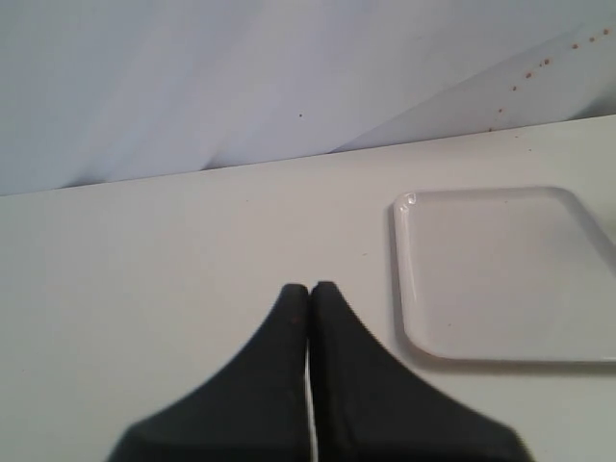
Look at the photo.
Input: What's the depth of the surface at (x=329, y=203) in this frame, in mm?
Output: Roughly 581 mm.
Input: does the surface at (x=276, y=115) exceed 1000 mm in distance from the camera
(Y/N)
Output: N.
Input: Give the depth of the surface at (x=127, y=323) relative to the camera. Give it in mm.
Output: Roughly 435 mm.
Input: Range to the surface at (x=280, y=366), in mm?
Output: Roughly 80 mm.
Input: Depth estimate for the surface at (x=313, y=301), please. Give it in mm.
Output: Roughly 113 mm.
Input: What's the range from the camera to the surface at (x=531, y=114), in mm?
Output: Roughly 702 mm.
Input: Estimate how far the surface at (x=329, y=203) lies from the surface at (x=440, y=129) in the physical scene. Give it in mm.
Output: Roughly 237 mm.
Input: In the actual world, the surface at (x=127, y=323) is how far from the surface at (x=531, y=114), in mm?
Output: Roughly 613 mm.
